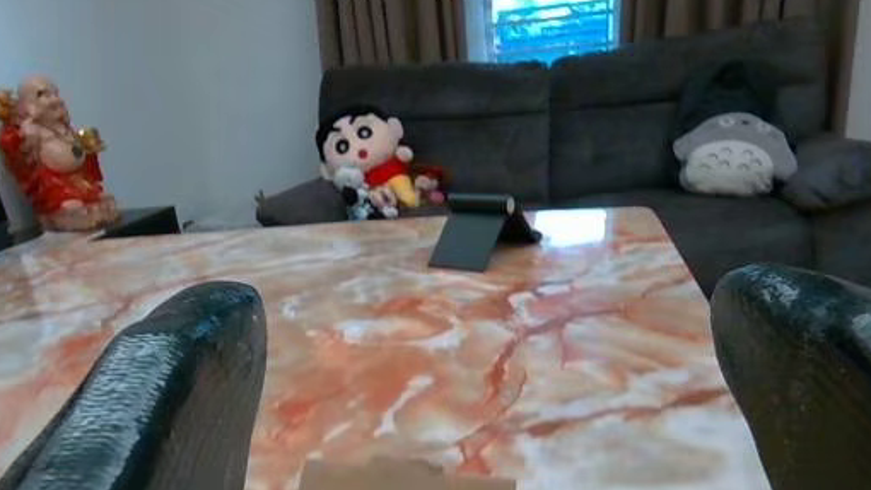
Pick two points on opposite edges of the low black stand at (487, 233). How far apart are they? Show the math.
True size ≈ 10.2 cm
Opposite edges: (443, 233), (538, 233)
Size in pixels = 538 - 443 = 95 px
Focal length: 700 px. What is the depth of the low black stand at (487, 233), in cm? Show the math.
Depth = focal length · true size / size in pixels = 700 · 10.2 / 95 = 75.2 cm
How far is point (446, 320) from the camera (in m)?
0.547
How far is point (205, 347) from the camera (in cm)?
7.2
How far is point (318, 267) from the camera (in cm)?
74.0
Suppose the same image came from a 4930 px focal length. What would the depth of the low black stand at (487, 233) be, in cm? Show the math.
Depth = focal length · true size / size in pixels = 4930 · 10.2 / 95 = 529.3 cm
